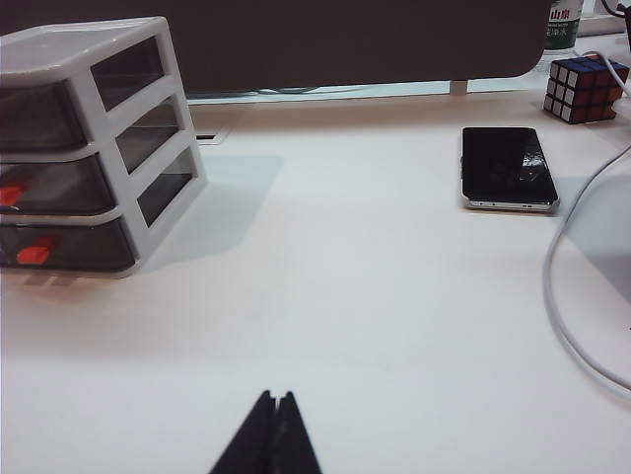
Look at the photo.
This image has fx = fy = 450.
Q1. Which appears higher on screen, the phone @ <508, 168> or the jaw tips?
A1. In the image, the phone @ <508, 168> appears higher than the jaw tips.

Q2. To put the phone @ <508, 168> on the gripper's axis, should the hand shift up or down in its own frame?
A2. Move down.

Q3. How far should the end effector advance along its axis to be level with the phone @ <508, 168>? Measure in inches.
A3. About 13.5 in.

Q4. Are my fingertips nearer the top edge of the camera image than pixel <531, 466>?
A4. Yes.

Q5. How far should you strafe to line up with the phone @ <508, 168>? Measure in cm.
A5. Close to 18.2 cm right.

